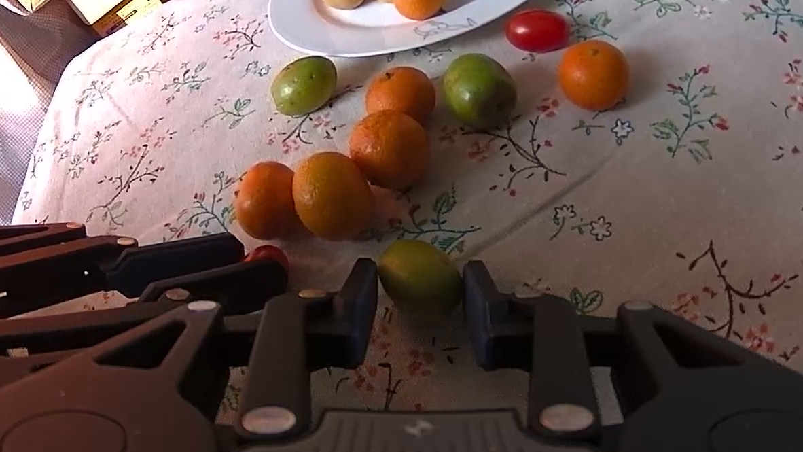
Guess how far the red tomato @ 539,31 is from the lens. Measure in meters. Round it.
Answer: 0.23
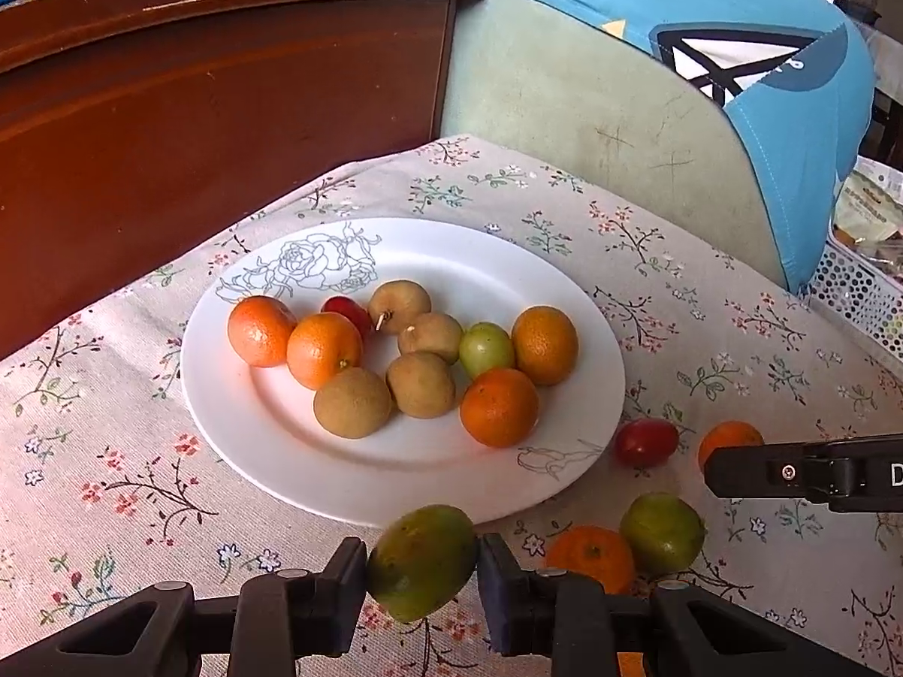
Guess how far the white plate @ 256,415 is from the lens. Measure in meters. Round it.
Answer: 0.22
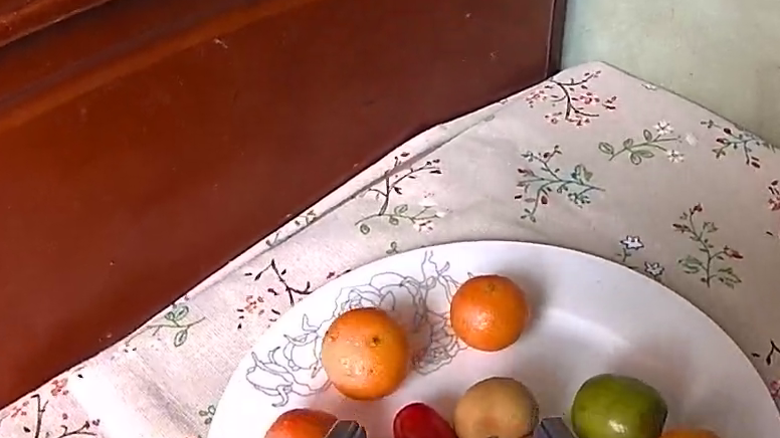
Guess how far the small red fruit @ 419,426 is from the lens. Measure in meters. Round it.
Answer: 0.25
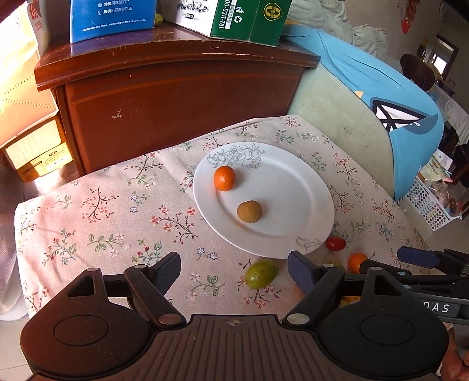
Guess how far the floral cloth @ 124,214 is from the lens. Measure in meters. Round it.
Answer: 0.24
